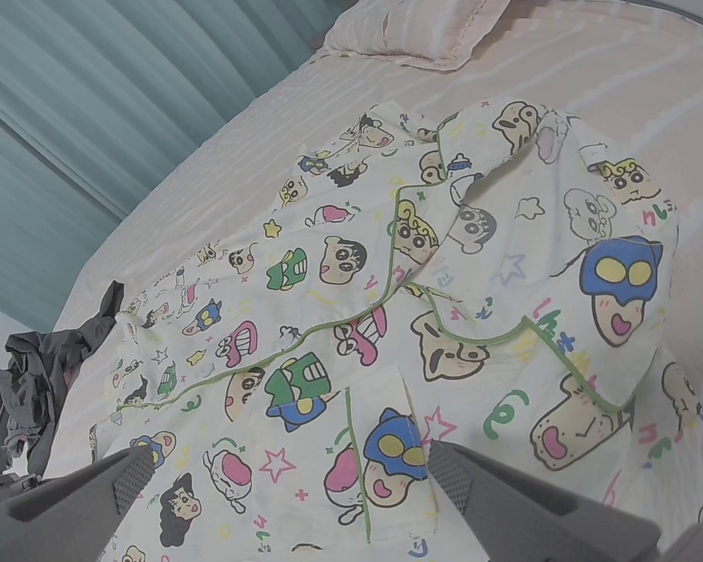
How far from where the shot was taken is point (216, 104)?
1244mm

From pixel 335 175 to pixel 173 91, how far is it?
141.2 centimetres

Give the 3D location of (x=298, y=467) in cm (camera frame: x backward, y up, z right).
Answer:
(-15.9, -11.5, -2.9)

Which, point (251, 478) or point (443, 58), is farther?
point (443, 58)

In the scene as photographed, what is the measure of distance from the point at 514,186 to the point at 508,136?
0.039m

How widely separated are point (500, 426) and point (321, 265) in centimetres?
17.9

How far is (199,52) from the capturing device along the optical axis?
1.055 meters

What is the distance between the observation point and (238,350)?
9.41 inches

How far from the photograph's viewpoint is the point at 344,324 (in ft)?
0.689

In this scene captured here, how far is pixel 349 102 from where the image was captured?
18.74 inches

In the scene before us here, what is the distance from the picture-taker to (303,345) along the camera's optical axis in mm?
206

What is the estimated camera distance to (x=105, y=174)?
1202mm

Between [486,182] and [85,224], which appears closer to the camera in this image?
[486,182]

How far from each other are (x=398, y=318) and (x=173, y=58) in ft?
5.219

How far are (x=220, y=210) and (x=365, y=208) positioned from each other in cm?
31.1

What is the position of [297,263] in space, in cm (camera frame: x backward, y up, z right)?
(-27.1, 1.6, -5.0)

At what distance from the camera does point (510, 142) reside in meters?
0.210

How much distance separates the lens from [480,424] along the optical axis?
0.391 ft

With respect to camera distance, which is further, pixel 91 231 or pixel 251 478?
pixel 91 231

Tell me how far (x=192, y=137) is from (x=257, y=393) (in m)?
1.568

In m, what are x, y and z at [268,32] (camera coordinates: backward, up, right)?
(-1.137, 1.207, -0.330)

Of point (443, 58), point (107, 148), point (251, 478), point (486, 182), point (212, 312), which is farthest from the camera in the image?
point (107, 148)

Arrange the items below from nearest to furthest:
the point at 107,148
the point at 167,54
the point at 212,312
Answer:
the point at 212,312
the point at 167,54
the point at 107,148
